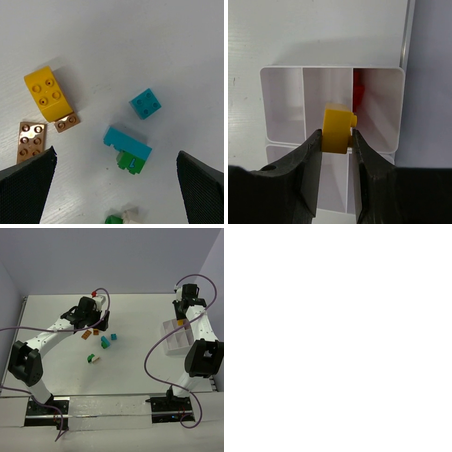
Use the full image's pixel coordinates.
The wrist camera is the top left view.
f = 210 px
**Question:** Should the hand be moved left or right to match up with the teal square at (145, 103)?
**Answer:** Right for the teal square at (145, 103).

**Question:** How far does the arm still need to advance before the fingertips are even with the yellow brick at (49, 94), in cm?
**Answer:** 10 cm.

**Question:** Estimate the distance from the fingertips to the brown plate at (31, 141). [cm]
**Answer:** roughly 17 cm

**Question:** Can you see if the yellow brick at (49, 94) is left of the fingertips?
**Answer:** yes

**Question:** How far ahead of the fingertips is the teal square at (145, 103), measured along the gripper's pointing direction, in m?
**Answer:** Close to 0.13 m.

